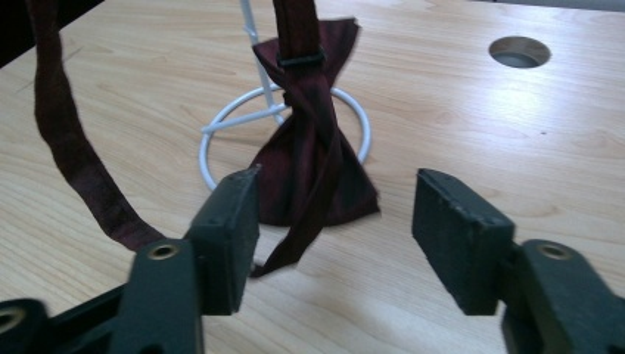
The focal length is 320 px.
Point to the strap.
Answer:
[70, 139]

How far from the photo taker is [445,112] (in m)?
0.253

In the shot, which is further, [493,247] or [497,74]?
[497,74]

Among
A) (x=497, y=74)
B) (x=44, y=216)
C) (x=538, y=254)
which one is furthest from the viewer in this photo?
(x=497, y=74)

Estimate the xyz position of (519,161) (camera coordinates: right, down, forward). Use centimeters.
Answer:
(14.2, -1.0, 21.8)

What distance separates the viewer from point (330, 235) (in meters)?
0.204

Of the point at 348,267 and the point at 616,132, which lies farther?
the point at 616,132

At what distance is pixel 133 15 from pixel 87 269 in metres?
0.362

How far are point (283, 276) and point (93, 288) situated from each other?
124 mm

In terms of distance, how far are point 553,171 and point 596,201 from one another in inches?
1.10

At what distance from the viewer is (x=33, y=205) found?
25.1 cm

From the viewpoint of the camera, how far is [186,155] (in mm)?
261

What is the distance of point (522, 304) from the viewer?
0.215ft

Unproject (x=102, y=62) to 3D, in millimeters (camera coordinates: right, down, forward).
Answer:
(-241, -131, 366)

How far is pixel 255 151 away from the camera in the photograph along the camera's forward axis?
254 mm

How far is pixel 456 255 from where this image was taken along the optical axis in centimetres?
7.9

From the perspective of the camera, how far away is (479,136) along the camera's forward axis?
23.5 cm

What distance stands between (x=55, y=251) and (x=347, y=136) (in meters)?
0.226

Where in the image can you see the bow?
(310,139)
